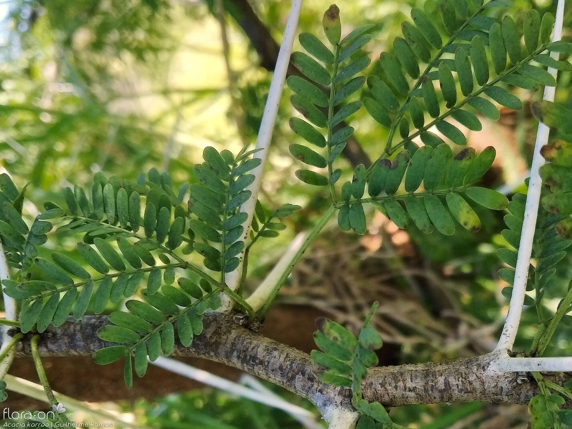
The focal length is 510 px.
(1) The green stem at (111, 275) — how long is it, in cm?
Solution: 3.7
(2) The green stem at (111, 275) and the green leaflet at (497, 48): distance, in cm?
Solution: 8.7
